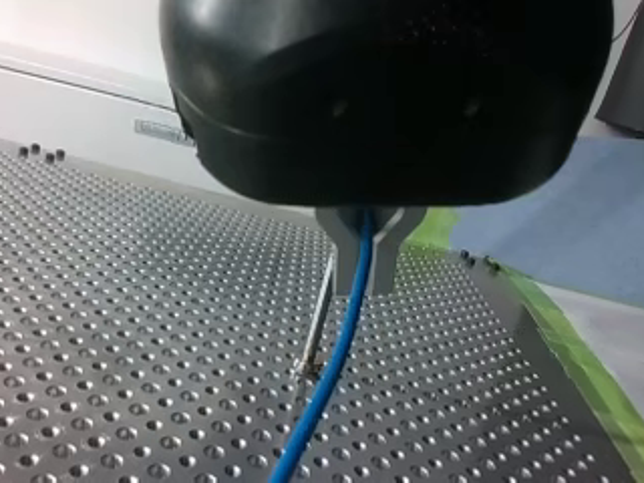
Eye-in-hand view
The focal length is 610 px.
How far is point (137, 389) from me, looking through this camera? (in millimeters) Leave out the unit.
306
Can you tell me which is farther away, point (634, 67) or point (616, 413)?
point (634, 67)
how far away is the thin post located at (318, 329) from the camera in this shot
(in millimeters) Leave out the unit.
362
If you measured from the camera, would point (630, 264) or point (127, 423) be closer?
point (127, 423)
the depth at point (490, 242)? (in millimeters) Leave out the unit.
963
